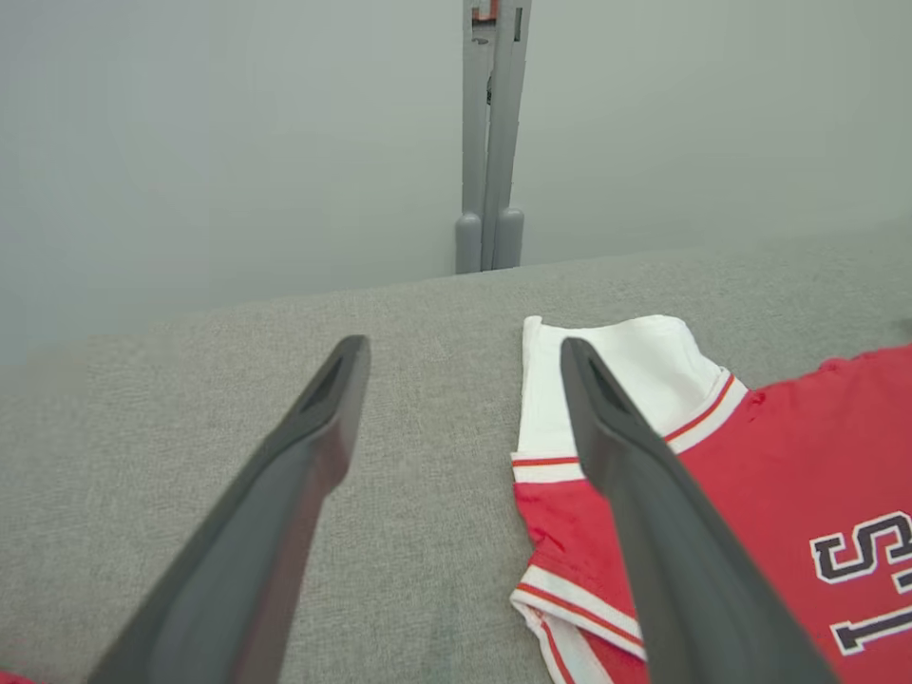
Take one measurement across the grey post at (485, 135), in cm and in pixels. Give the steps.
True size ≈ 7.4 cm
Endpoints: (463, 135), (517, 137)
Size in pixels = √((517 - 463)² + (137 - 135)²) = 54 px
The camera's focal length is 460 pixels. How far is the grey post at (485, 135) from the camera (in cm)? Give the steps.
Distance from the camera = focal length × true size / size in pixels = 460 × 7.4 / 54 = 63.0 cm
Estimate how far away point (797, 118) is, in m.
0.703
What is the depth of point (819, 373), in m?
0.297
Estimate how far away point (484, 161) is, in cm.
64.3
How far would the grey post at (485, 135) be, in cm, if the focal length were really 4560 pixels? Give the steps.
Distance from the camera = focal length × true size / size in pixels = 4560 × 7.4 / 54 = 624.9 cm
